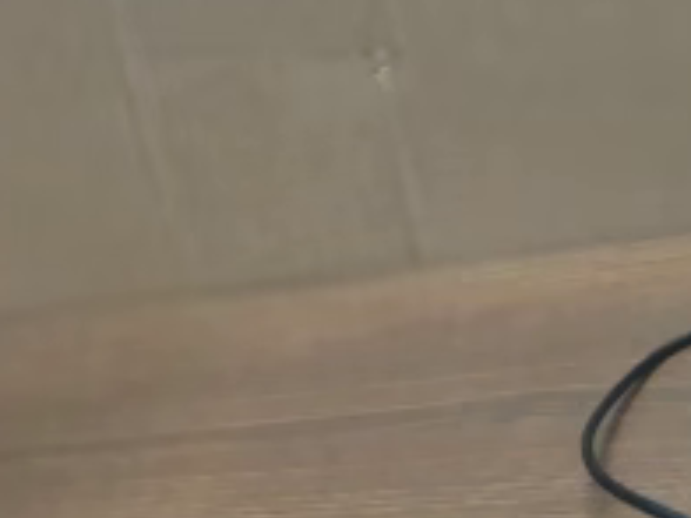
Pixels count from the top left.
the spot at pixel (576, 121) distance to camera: 61.0 cm.
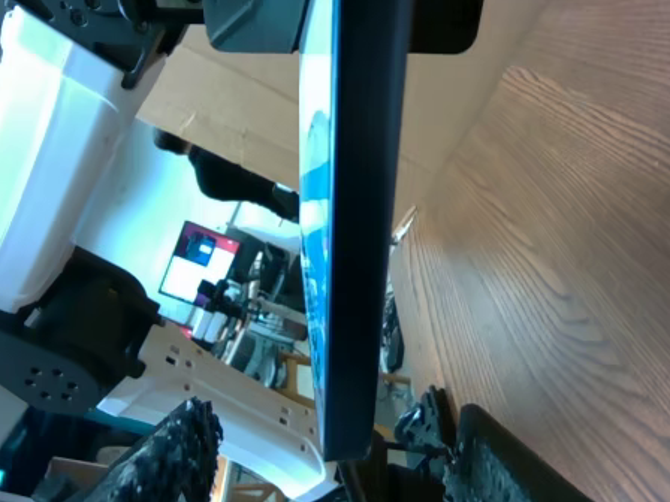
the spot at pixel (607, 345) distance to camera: 40.0 cm.
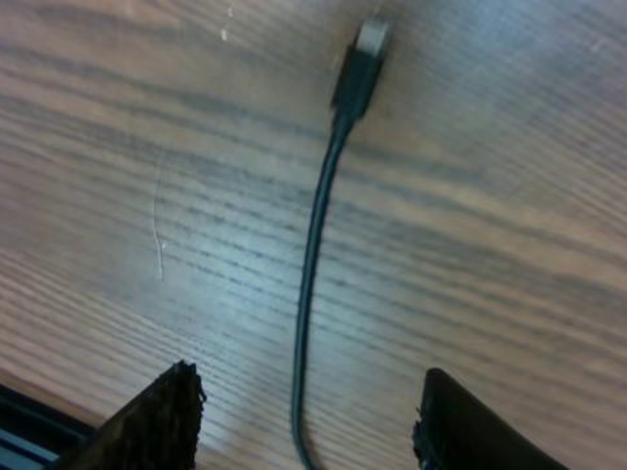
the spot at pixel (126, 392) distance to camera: 21.0 cm.
